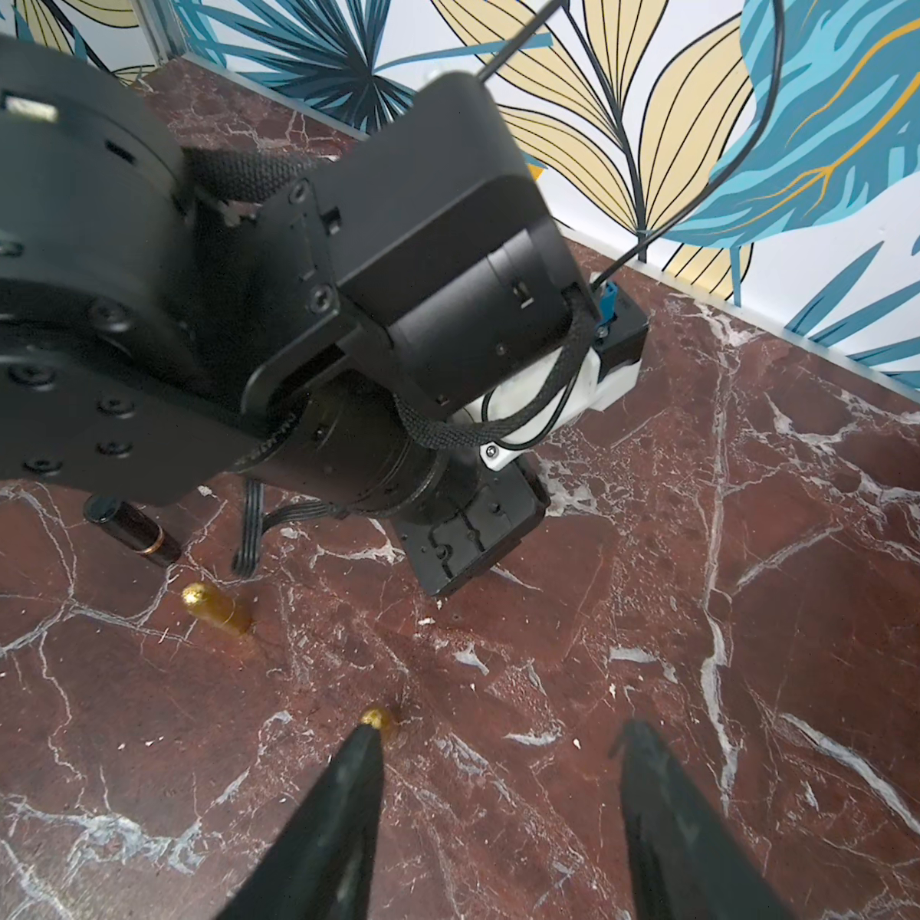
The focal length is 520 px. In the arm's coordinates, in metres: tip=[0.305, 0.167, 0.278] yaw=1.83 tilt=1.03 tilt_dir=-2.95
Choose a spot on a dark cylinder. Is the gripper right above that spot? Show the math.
Dark cylinder: pixel (115, 515)
Where the gripper would land: (448, 784)
Error right in the picture ≈ -0.202 m
Error up in the picture ≈ 0.120 m
Picture right, in the arm's axes = (cos(yaw), sin(yaw)) = (cos(1.83), sin(1.83)) = (-0.256, 0.967)
Picture up, in the arm's axes = (-sin(yaw), cos(yaw)) = (-0.967, -0.256)
Move = error right × picture right + error up × picture up = -0.202 × (-0.256, 0.967) + 0.120 × (-0.967, -0.256) = (-0.064, -0.226) m
Goal = tip + move = (0.305, 0.167) + (-0.064, -0.226) = (0.241, -0.059) m
Length of the move = √((-0.064)² + (-0.226)²) = 0.235 m
Lined up (within 0.02 m)? 0.235 ≥ 0.02, so no
